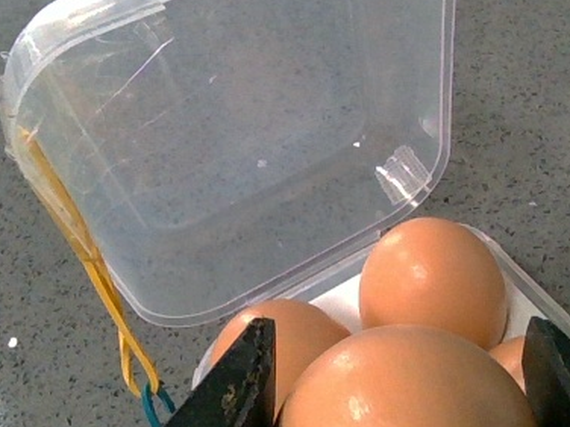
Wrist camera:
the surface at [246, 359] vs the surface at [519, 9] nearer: the surface at [246, 359]
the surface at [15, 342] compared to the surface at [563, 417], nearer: the surface at [563, 417]
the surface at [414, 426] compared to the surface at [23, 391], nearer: the surface at [414, 426]
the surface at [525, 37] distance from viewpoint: 0.32 meters
